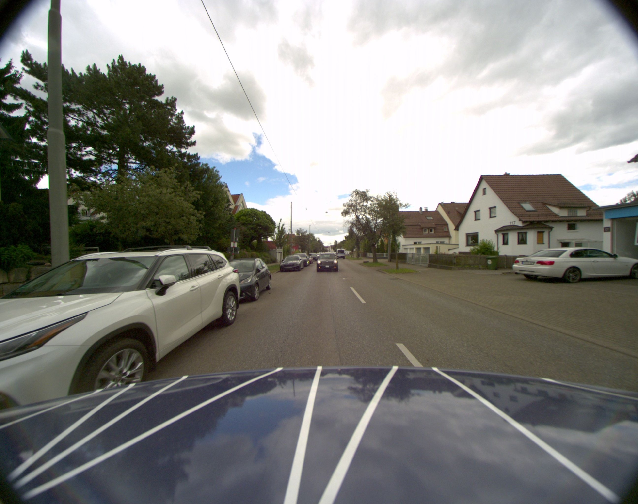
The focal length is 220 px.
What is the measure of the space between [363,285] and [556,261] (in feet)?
25.4

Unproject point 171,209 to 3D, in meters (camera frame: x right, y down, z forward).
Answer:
(-5.56, -1.67, 8.36)

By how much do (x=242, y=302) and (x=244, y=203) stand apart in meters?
41.7

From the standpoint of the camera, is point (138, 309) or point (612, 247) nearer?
point (138, 309)

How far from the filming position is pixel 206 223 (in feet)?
65.8

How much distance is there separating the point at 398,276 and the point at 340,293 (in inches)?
279

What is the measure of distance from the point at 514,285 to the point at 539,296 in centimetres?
219

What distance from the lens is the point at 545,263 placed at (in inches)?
353

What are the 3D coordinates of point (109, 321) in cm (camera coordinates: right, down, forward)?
(-216, 68, 229)

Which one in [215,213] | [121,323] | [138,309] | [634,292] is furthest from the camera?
[215,213]

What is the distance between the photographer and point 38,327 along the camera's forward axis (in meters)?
1.97

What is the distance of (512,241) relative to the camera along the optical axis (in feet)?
70.8

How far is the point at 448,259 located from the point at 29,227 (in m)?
20.5

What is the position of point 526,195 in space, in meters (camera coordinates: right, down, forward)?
(21.27, -6.06, 23.11)

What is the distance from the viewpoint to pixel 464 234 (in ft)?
93.8

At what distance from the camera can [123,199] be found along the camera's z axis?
7596 millimetres

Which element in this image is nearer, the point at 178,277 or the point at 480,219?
the point at 178,277

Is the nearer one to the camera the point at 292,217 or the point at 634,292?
the point at 634,292

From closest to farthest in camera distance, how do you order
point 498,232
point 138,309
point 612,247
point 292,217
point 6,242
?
point 138,309
point 6,242
point 612,247
point 498,232
point 292,217

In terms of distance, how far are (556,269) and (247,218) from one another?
31198 mm

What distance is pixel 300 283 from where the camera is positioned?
12405mm

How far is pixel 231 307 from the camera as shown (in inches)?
201

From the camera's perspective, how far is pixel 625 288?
799 centimetres
